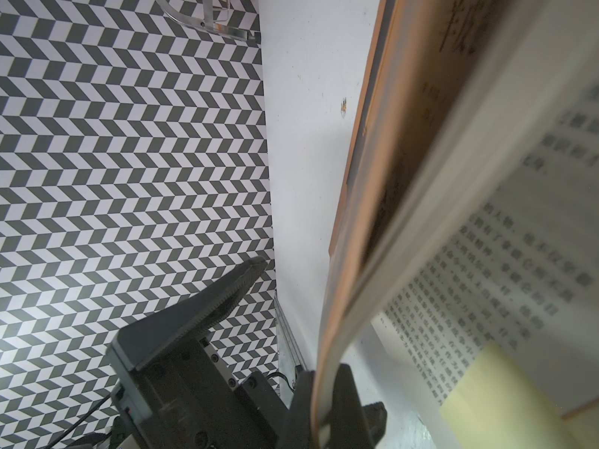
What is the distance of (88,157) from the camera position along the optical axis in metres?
0.424

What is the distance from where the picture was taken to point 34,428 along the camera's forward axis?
0.518m

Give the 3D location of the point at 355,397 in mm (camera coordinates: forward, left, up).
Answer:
(81, -18, -53)

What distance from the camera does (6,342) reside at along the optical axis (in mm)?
461

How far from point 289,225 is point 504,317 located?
0.991ft

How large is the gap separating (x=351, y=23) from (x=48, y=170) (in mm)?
510

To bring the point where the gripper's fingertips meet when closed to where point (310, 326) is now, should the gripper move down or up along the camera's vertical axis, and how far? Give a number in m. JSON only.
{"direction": "down", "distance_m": 0.077}

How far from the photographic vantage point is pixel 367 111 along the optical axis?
16.5 cm

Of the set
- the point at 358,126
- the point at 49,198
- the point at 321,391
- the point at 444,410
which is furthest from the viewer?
the point at 49,198

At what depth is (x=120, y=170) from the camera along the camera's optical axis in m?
0.443

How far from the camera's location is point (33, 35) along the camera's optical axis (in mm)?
366

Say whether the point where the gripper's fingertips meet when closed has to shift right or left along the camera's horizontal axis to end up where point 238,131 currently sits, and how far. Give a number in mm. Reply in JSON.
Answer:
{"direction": "left", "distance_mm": 115}

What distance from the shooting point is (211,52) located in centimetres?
43.7

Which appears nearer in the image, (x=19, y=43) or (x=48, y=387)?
(x=19, y=43)

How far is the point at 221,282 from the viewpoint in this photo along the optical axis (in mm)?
146

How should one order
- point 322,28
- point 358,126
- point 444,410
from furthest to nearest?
1. point 322,28
2. point 358,126
3. point 444,410

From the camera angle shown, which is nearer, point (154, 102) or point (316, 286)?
point (316, 286)

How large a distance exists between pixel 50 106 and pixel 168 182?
0.621 ft

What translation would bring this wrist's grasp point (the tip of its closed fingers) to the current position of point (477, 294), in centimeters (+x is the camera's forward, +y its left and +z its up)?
(0.8, -7.2, 2.7)

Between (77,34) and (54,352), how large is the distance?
0.540 meters

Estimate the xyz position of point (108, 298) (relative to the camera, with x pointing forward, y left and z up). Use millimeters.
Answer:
(493, 381, -138)

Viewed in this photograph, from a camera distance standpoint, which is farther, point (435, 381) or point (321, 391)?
point (435, 381)

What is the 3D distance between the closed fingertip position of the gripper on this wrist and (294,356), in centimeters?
38.0

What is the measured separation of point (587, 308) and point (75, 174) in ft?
1.942

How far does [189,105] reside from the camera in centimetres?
44.8

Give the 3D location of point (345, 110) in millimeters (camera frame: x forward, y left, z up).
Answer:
(204, -37, 84)

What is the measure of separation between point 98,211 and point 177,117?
21.4 cm
